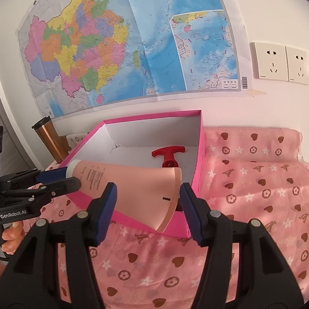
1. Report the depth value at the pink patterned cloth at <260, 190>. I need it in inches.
Looking through the camera, the pink patterned cloth at <260, 190> is about 8.9 in away.
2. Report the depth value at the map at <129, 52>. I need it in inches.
Looking through the camera, the map at <129, 52> is about 11.5 in away.
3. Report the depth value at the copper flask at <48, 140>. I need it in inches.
Looking through the camera, the copper flask at <48, 140> is about 17.7 in away.
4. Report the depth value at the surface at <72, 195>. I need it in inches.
Looking through the camera, the surface at <72, 195> is about 10.1 in away.
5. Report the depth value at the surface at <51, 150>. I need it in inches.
Looking through the camera, the surface at <51, 150> is about 18.7 in away.
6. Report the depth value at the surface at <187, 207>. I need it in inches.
Looking through the camera, the surface at <187, 207> is about 3.6 in away.
